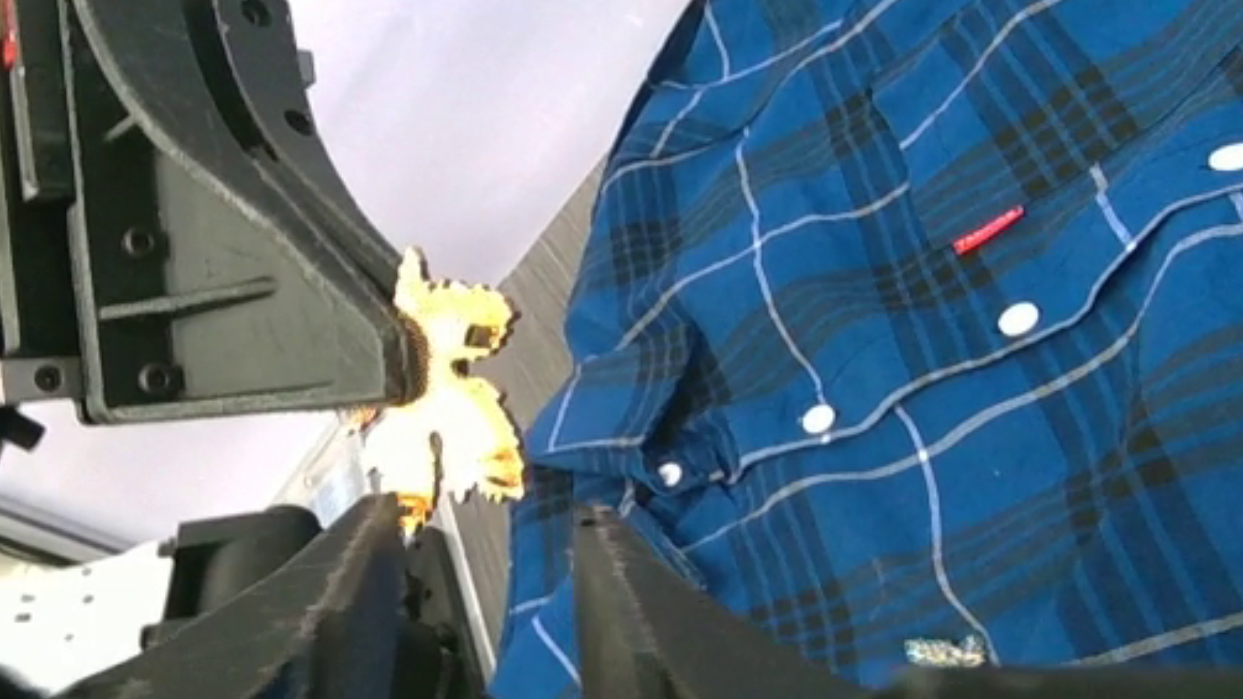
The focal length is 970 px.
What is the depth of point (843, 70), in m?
0.449
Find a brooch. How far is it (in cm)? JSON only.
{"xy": [446, 396], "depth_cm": 16.4}
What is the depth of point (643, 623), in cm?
9.4
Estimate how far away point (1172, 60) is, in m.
0.318
